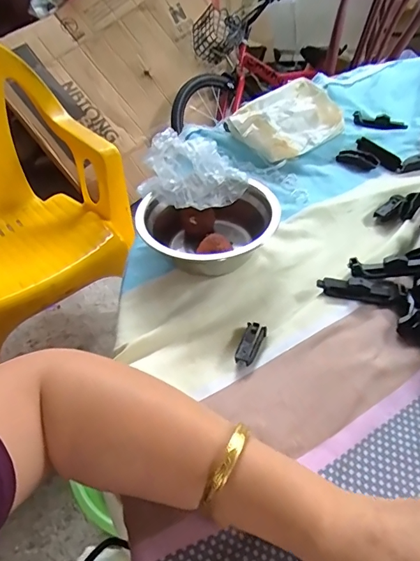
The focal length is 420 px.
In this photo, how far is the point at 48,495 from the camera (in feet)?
3.427

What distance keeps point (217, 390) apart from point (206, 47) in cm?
204.7

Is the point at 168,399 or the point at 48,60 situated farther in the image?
the point at 48,60

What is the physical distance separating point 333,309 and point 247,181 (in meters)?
0.162

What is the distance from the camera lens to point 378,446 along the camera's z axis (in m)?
0.292

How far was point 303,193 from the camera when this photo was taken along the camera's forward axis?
49.8 cm

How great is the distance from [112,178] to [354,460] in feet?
3.237

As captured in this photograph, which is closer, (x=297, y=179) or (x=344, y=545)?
(x=344, y=545)

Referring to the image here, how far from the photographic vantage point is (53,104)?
3.887 ft

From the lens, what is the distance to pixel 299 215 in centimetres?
46.8

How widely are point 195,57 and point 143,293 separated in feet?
6.424

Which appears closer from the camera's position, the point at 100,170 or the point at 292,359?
the point at 292,359

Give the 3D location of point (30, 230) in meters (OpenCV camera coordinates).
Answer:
(-0.527, -0.148, 1.239)

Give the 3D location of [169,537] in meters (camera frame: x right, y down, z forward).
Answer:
(-0.025, 0.155, 0.255)

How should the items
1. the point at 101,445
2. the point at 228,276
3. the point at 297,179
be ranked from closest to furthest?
the point at 101,445 → the point at 228,276 → the point at 297,179

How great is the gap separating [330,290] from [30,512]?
1.013 m

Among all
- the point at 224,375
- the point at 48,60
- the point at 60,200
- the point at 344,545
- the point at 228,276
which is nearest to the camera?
the point at 344,545

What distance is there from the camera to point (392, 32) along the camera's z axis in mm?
1420

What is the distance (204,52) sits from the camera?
6.596 ft

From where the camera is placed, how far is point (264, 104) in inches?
22.65

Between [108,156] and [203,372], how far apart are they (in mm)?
876

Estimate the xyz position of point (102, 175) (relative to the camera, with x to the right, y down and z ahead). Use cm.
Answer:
(-28.4, -27.7, 111.1)

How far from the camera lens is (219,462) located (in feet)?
0.758
